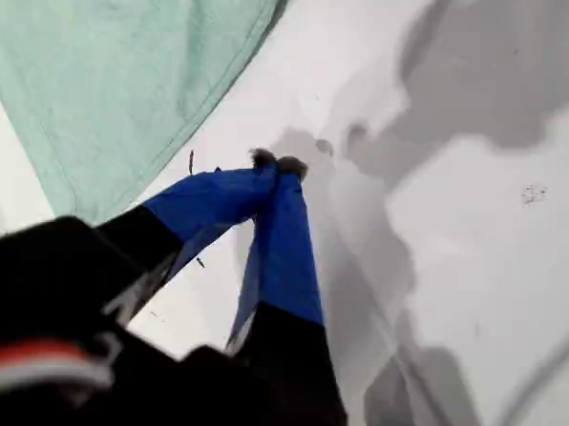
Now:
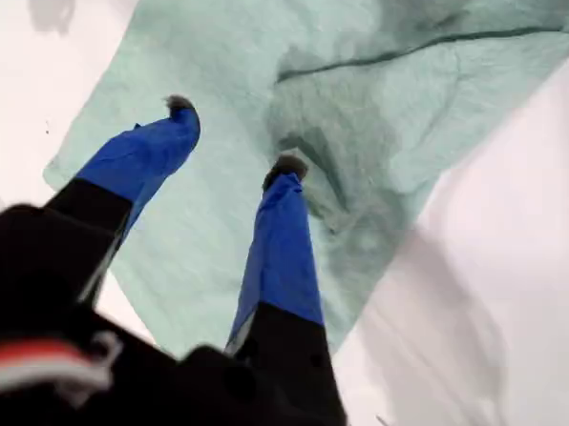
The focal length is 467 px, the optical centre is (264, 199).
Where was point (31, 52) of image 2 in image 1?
out of view
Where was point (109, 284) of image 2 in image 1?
out of view
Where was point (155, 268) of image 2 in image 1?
[23, 45]
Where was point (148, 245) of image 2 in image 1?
[19, 11]
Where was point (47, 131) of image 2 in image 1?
out of view
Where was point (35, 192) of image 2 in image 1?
out of view
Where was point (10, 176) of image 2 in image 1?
out of view
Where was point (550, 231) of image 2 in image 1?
out of view
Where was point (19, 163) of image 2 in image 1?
out of view
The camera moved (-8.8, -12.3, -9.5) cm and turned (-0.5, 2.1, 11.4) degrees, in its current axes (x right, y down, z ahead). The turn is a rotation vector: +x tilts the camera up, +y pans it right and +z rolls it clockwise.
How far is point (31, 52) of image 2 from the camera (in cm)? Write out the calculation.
Same point in image 1: out of view, so can't triangulate
Depth: about 38.7 cm
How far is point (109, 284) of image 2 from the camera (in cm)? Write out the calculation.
Same point in image 1: out of view, so can't triangulate
Depth: about 41.4 cm
